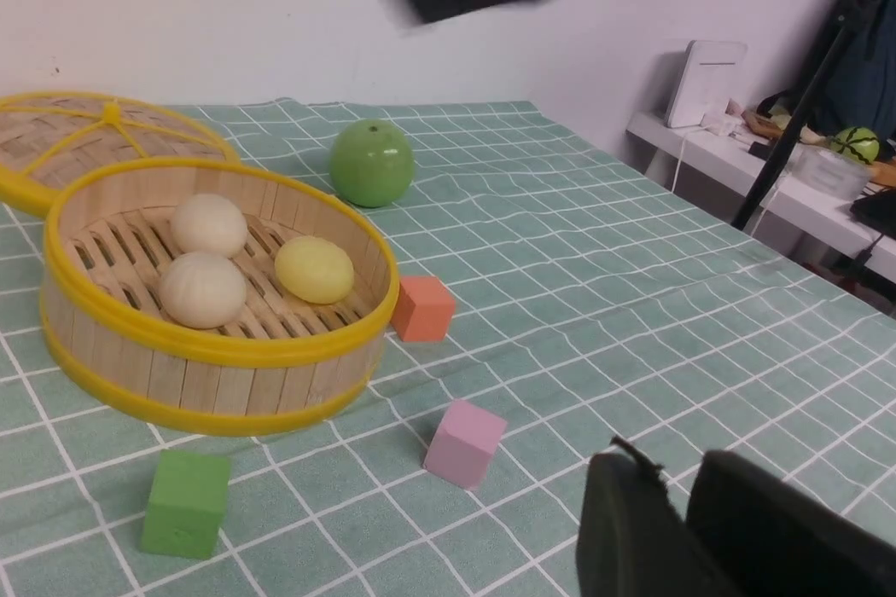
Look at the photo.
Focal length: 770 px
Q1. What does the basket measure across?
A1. roughly 198 mm

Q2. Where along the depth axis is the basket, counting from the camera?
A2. roughly 402 mm

